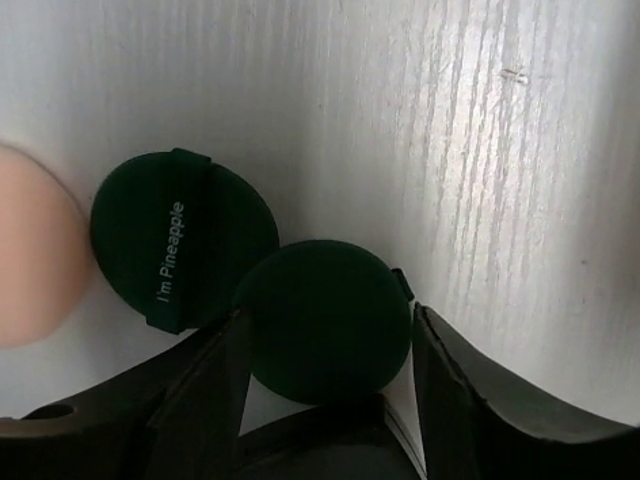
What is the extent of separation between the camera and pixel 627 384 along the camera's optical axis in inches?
6.24

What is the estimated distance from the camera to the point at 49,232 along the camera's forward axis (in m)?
0.151

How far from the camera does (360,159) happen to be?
0.148 metres

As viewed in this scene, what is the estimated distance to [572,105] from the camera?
14.1 centimetres

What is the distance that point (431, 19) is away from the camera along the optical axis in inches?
5.47

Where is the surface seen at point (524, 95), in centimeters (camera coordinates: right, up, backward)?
(5.5, 3.9, -14.2)

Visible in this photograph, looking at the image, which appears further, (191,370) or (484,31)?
(484,31)

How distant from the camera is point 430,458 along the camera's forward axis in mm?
110

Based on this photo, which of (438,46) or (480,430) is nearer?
(480,430)

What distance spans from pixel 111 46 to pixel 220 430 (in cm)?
10.3

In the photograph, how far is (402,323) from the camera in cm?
14.7

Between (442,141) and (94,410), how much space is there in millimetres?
109

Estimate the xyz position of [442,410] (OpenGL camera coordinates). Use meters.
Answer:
(0.023, -0.031, -0.095)

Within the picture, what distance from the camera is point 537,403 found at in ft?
0.255

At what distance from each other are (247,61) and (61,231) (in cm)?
6.9

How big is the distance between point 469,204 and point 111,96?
0.103 metres

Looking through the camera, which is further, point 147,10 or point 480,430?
point 147,10
